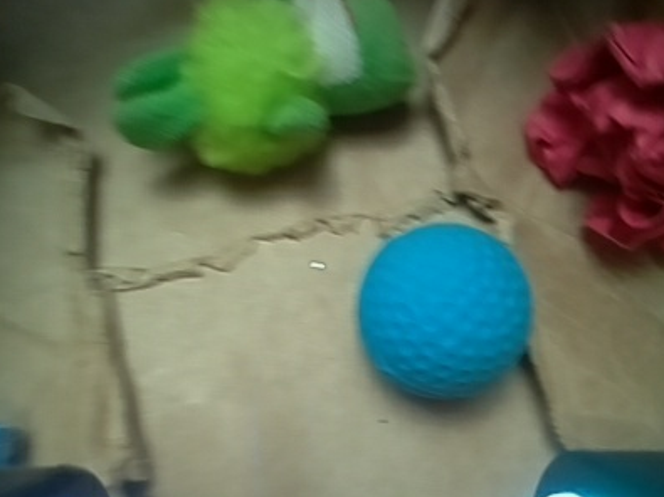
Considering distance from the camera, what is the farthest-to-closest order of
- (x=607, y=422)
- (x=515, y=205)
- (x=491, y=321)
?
1. (x=515, y=205)
2. (x=607, y=422)
3. (x=491, y=321)

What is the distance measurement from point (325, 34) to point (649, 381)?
0.12 m

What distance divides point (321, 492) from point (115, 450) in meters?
0.05

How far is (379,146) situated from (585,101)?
0.177 feet

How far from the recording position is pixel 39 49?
6.18 inches

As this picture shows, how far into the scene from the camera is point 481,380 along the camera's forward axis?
0.386 feet

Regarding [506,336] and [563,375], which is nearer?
[506,336]

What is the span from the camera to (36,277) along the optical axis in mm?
140

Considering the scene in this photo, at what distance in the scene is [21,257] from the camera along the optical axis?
141mm

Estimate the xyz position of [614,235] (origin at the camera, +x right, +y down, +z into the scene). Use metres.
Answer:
(0.069, -0.003, 0.137)

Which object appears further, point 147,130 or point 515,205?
point 515,205

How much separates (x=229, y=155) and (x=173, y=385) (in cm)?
5.9

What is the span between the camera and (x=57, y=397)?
0.13 meters

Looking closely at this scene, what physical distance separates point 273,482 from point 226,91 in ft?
0.31

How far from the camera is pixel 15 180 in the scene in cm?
14.8

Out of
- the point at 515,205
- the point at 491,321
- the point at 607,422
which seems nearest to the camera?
the point at 491,321

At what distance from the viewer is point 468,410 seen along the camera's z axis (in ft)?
0.45

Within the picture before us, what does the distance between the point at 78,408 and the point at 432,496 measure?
90 millimetres

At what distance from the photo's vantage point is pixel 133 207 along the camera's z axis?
15.1 cm

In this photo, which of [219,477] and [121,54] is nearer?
[219,477]

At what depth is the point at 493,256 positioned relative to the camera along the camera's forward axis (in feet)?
0.39

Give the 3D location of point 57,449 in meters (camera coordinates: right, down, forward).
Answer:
(-0.067, 0.048, 0.126)

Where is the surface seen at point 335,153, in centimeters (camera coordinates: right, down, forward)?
(0.1, -2.7, 16.0)
